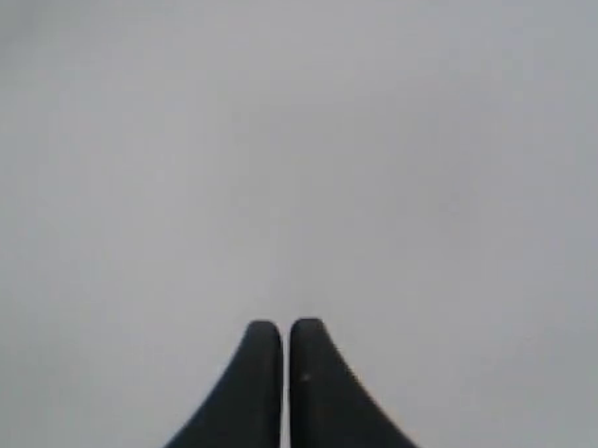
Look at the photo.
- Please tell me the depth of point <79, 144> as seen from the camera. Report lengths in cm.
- 31.8 centimetres.
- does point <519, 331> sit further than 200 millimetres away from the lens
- Yes.
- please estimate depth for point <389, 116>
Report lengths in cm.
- 31.2 centimetres.
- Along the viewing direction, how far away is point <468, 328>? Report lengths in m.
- 0.312 metres.
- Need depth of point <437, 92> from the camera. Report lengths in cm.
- 31.2 centimetres.
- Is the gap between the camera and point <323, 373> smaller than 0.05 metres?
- No.
